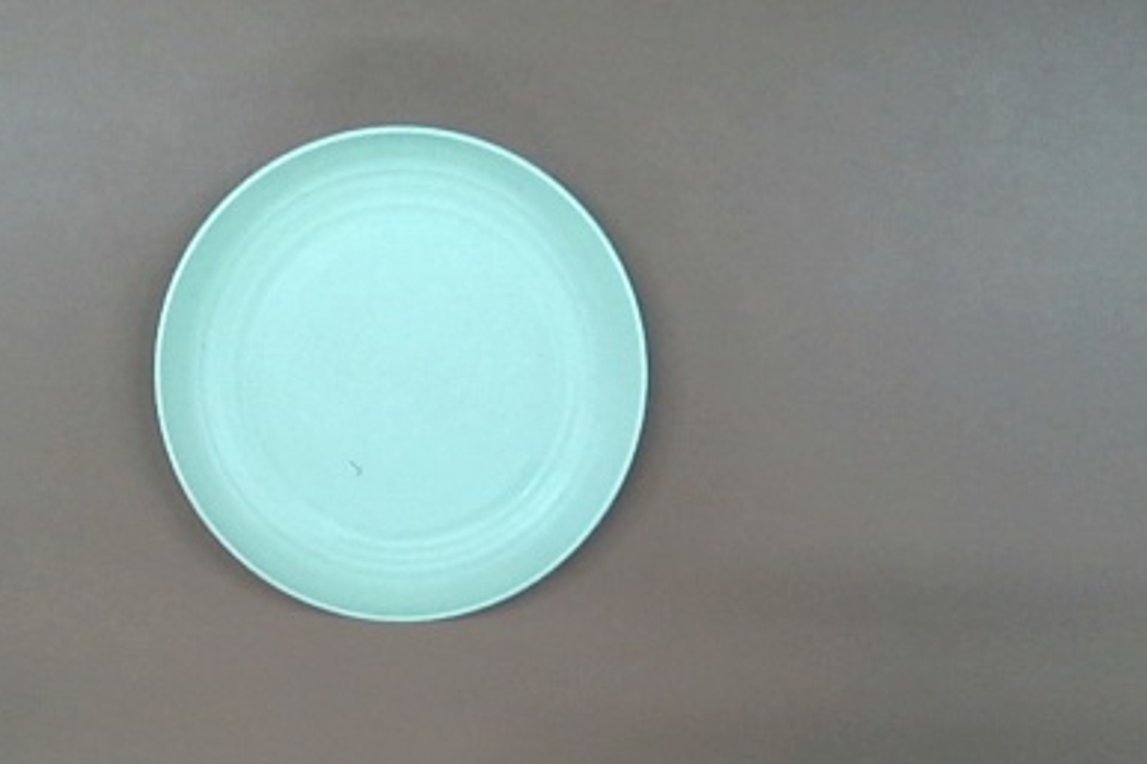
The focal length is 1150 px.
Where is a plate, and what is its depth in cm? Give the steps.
Location: (399, 367)
Edges: (156, 374), (646, 374)
Size in the image = 646 − 156 = 490 px
Physical size ≈ 22.5 cm
Depth = focal length × physical size ÷ size in the image = 1150 × 22.5 ÷ 490 = 52.8 cm
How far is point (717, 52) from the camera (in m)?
0.517
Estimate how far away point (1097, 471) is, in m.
0.550
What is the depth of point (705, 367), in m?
0.545
